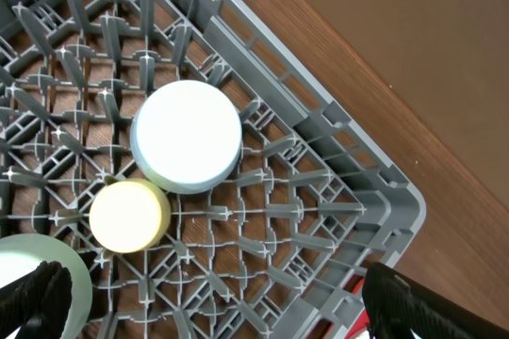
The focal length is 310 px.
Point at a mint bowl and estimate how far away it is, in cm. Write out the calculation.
Position in the image: (187, 135)
Opposite edges: (147, 97), (226, 176)
Apparent span = √((226 - 147)² + (176 - 97)²) = 112 px
True span ≈ 10.4 cm
Depth = focal length · true span / apparent span = 310 · 10.4 / 112 = 28.8 cm
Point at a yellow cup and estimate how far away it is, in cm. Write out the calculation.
Position in the image: (131, 217)
Opposite edges: (122, 181), (137, 250)
Apparent span = √((137 - 122)² + (250 - 181)²) = 71 px
True span ≈ 5.7 cm
Depth = focal length · true span / apparent span = 310 · 5.7 / 71 = 24.9 cm
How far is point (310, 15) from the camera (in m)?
0.45
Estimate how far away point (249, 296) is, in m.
0.37
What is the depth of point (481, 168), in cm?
47.2
